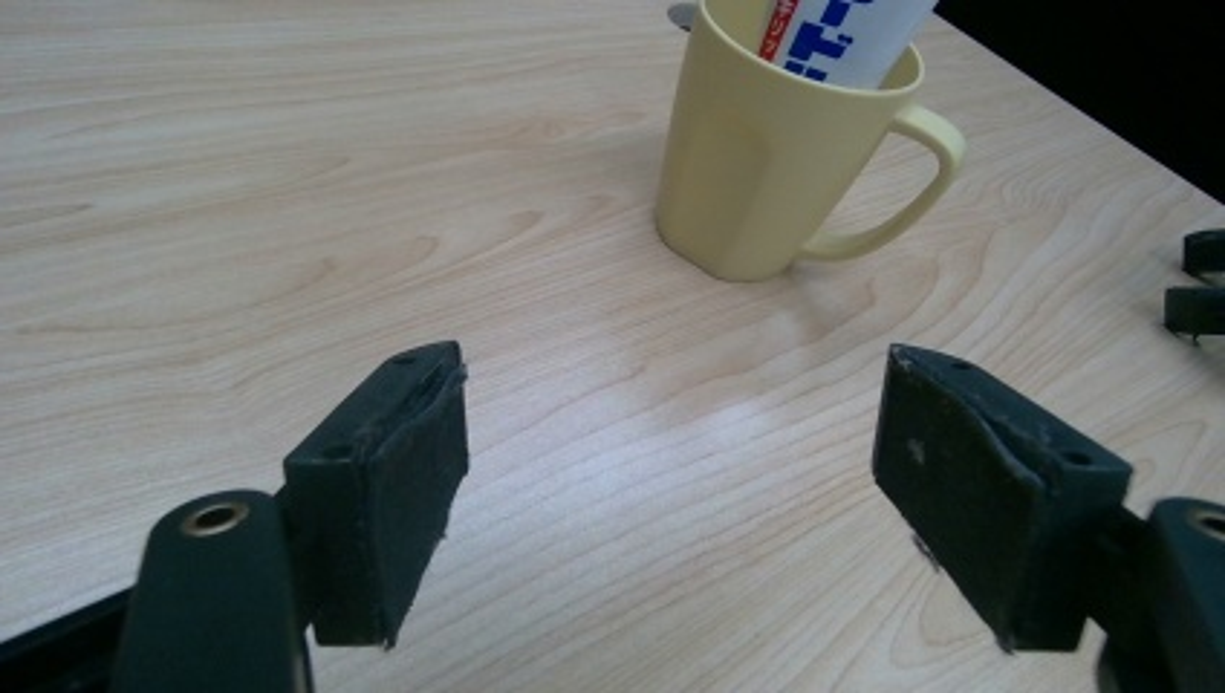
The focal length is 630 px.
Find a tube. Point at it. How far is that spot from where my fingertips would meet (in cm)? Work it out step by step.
Where the fingertips would meet: at (669, 382), depth: about 11.2 cm
Tube: at (839, 36), depth: about 20.6 cm
Forward = object depth - fingertip depth = 20.6 - 11.2 = 9.4 cm
Right of the fingertips: about 6.5 cm
Down from the fingertips: about -10.9 cm
Straight-line distance = sqrt(forward^2 + right^2 + down^2) = sqrt(9.4^2 + 6.5^2 + (-10.9)^2) = 15.8 cm
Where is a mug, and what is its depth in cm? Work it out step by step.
Pixel: (767, 154)
Edges: (671, 124), (948, 185)
Span in the image = sqrt((948 - 671)^2 + (185 - 124)^2) = 284 px
True span: about 10.6 cm
Depth = focal length * true span / span in the image = 630 * 10.6 / 284 = 23.5 cm
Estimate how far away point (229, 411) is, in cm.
20.3
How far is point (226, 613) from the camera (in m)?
0.05
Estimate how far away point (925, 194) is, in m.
0.24
